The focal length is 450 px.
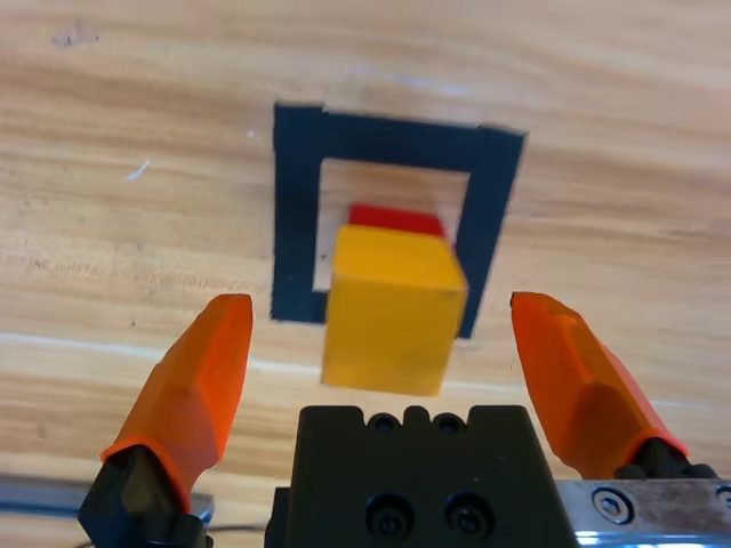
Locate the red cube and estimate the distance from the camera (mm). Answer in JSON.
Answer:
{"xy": [396, 218], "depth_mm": 198}

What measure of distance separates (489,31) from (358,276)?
0.111 m

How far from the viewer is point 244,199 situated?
19.7 centimetres

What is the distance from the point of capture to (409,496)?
0.067 metres

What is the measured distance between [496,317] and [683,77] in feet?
0.406

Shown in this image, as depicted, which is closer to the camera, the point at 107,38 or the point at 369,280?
the point at 369,280

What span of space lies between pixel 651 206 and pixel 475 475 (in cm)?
17.6

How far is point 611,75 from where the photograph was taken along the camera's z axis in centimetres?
17.0

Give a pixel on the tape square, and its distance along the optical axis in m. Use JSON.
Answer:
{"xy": [295, 218], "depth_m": 0.201}

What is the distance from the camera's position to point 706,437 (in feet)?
0.844

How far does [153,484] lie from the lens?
0.083 meters

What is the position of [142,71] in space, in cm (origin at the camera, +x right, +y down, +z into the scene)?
(-8.8, -8.3, 17.4)

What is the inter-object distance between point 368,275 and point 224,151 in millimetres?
101

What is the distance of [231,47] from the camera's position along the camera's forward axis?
0.555ft

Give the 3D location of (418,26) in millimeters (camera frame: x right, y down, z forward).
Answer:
(20, -95, 164)

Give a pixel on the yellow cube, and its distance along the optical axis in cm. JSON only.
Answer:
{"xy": [394, 306], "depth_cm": 12.8}

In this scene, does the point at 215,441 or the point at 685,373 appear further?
the point at 685,373

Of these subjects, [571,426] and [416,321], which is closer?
[571,426]

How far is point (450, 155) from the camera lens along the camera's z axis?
0.611ft

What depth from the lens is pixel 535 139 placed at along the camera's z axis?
182mm
